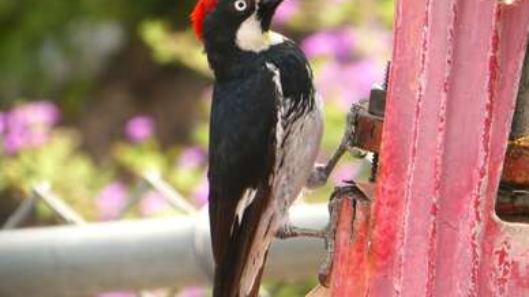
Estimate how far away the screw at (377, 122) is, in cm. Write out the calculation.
Endpoints: (387, 62), (371, 183)
Physical size ~ 13.4 cm
Size in pixels = sqrt((387 - 371)**2 + (183 - 62)**2) = 122 px
Focal length ~ 3060 px
Distance from the camera = focal length * physical size / size in pixels = 3060 * 13.4 / 122 = 336.1 cm
